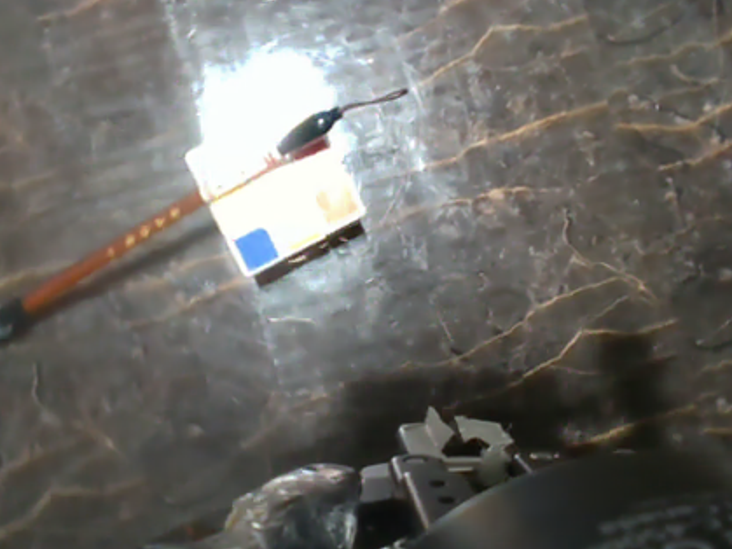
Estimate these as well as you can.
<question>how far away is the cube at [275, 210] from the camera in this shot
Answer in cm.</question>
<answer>I'd estimate 31 centimetres.</answer>
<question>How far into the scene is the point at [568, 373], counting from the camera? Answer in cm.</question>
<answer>38 centimetres.</answer>
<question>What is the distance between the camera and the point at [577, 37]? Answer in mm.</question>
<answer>The depth is 374 millimetres.</answer>
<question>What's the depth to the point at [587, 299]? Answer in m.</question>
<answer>About 0.38 metres.</answer>
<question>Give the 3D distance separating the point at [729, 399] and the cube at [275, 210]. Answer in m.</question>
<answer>Estimated: 0.23 metres.</answer>
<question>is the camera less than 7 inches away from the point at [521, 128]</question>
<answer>Nope</answer>
